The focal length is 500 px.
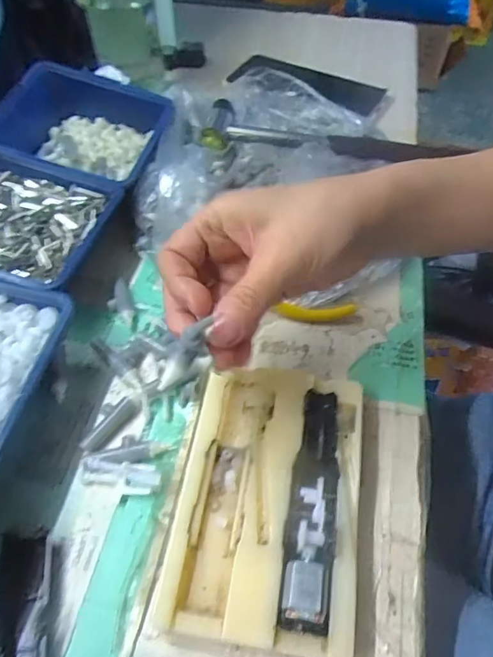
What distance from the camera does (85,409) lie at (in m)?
0.305

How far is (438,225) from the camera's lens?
0.881 ft

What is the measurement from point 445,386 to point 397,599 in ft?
1.769

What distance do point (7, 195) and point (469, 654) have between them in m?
0.408

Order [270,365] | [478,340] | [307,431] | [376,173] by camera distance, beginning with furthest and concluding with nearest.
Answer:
[478,340] > [270,365] > [307,431] > [376,173]

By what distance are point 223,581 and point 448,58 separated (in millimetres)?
2292

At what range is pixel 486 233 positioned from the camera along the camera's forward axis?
11.25 inches

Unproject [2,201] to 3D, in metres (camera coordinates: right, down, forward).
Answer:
(-0.174, -0.091, 0.357)

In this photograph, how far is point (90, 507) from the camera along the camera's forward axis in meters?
0.269

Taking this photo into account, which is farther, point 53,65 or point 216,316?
point 53,65

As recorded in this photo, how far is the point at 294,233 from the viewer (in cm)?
22.6

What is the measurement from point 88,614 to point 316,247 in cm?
20.4

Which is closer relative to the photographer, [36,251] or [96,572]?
[96,572]

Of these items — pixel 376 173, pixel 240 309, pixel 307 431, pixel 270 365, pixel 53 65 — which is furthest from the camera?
pixel 53 65

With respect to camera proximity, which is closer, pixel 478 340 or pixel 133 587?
pixel 133 587

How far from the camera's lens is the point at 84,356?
1.070 feet

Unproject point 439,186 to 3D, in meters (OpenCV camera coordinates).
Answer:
(0.101, -0.074, 0.257)

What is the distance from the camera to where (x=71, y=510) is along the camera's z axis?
0.269 meters

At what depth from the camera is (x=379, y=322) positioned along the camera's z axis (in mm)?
346

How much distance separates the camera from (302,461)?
266mm

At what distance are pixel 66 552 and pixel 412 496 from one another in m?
0.184

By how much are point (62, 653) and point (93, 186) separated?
11.41 inches

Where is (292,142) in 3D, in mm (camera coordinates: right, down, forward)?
(39, -157, 420)
